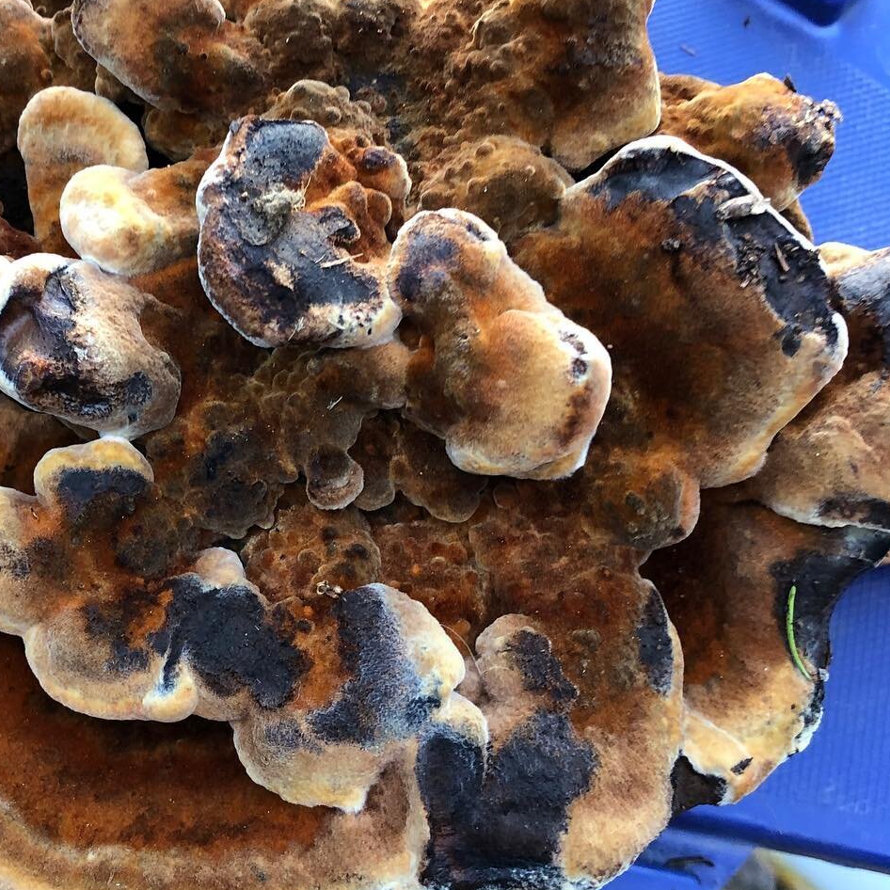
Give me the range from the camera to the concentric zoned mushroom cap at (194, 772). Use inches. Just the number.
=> 13.2
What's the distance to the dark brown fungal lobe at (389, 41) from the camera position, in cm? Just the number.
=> 35.1
